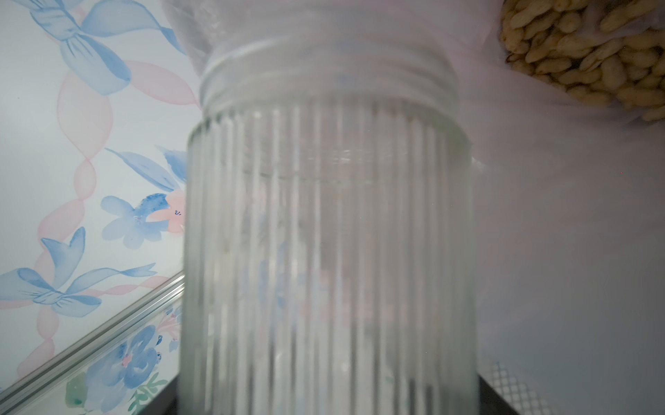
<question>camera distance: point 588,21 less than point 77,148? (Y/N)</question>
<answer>Y</answer>
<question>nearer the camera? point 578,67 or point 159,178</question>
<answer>point 578,67</answer>
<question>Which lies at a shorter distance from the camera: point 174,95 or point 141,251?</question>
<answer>point 174,95</answer>
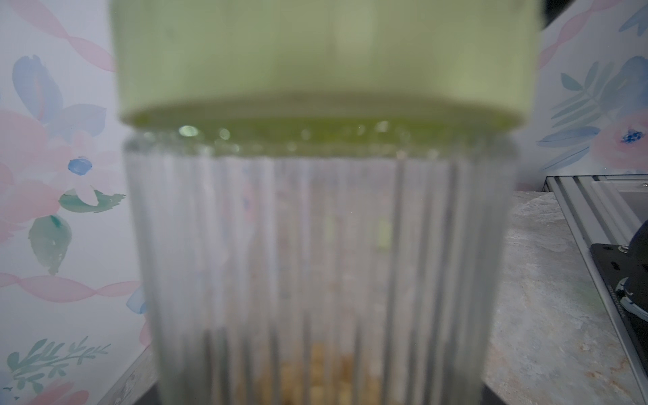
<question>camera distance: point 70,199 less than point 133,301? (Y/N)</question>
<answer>Y</answer>
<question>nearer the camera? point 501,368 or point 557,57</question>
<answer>point 501,368</answer>
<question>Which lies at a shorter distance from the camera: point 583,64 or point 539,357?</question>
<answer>point 539,357</answer>
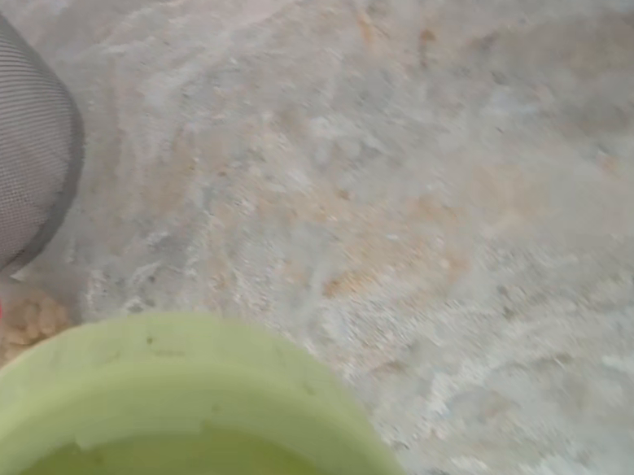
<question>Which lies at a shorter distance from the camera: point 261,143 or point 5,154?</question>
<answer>point 5,154</answer>
